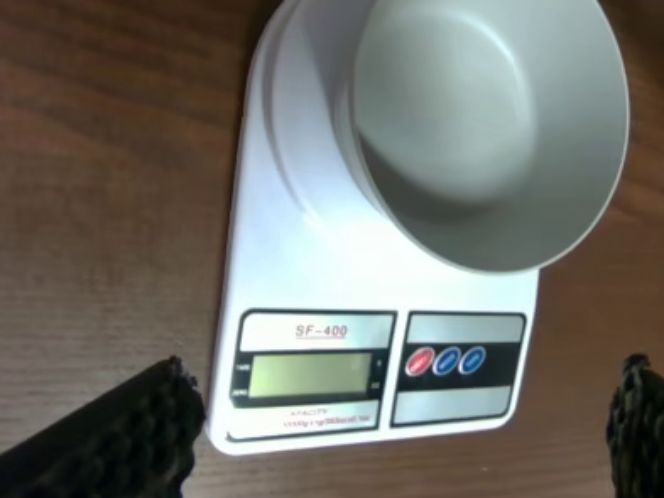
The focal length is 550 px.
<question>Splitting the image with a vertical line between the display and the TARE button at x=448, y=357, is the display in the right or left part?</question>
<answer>left</answer>
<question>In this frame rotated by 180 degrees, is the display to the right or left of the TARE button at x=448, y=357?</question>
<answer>right</answer>
